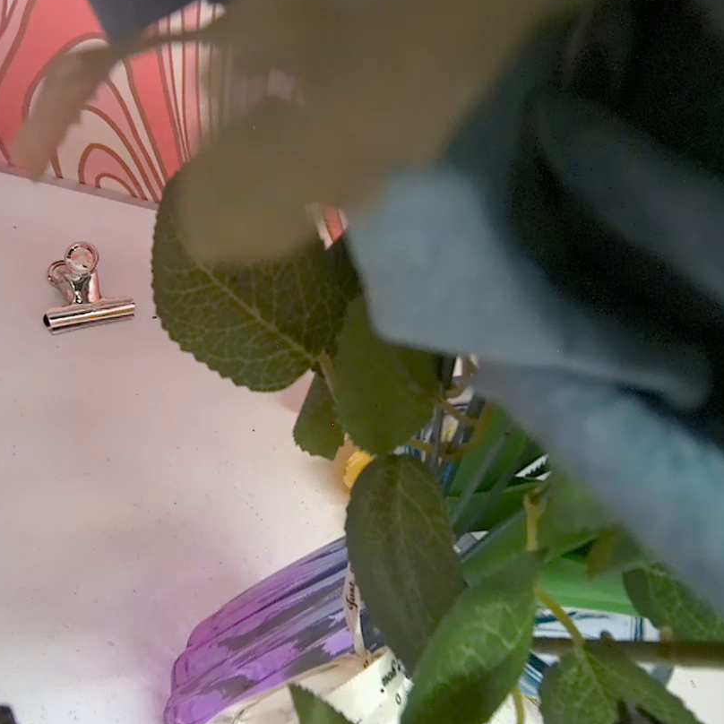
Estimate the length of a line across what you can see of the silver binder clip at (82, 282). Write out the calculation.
Actual size ≈ 5.5 cm
Opposite edges: (74, 243), (91, 323)
Size in the image = √((91 − 74)² + (323 − 243)²) = 82 px
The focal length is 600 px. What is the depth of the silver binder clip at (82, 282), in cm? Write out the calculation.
Distance = focal length × actual size / size in the image = 600 × 5.5 / 82 = 40.2 cm
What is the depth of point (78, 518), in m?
0.346
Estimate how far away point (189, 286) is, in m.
0.114
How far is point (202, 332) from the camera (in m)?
0.116
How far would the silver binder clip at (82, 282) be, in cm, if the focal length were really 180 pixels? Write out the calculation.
Distance = focal length × actual size / size in the image = 180 × 5.5 / 82 = 12.1 cm
